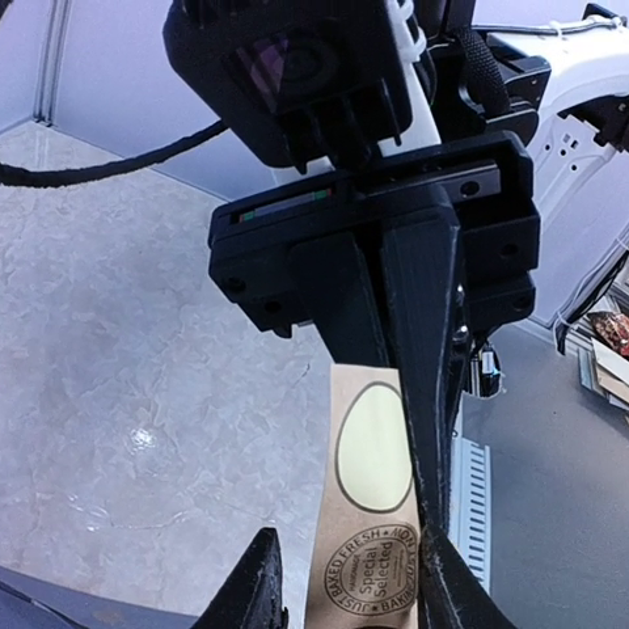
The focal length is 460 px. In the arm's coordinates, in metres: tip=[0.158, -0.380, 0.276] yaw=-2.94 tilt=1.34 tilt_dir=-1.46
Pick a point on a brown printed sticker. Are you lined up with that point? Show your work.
Brown printed sticker: at (375, 577)
Spot straight below the gripper: (348, 544)
Offset right in the image ≈ 0.004 m
Offset up in the image ≈ -0.008 m
Image right, in the arm's axes = (cos(yaw), sin(yaw)) = (cos(-2.94), sin(-2.94)) = (-0.980, -0.200)
Image up, in the arm's axes = (-sin(yaw), cos(yaw)) = (0.200, -0.980)
Move = offset right * image right + offset up * image up = 0.004 * (-0.980, -0.200) + (-0.008) * (0.200, -0.980) = (-0.006, 0.007) m
Target = tip + move = (0.158, -0.380) + (-0.006, 0.007) = (0.152, -0.373) m
Distance to move = sqrt((-0.006)^2 + 0.007^2) = 0.009 m
Lined up (within 0.02 m)? 0.009 < 0.02, so yes
